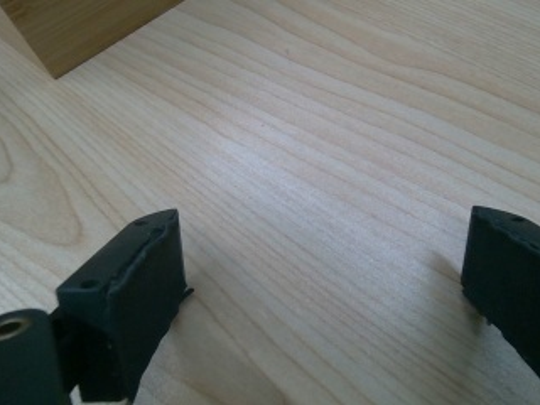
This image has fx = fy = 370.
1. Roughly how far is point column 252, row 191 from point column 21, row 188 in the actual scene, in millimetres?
Roughly 74 millimetres
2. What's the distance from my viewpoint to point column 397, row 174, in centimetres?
Roughly 12 centimetres
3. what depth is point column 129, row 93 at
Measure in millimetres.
Roughly 140 millimetres
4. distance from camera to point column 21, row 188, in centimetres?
Roughly 12 centimetres
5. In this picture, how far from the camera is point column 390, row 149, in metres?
Roughly 0.12 metres
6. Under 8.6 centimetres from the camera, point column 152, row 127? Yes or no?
No
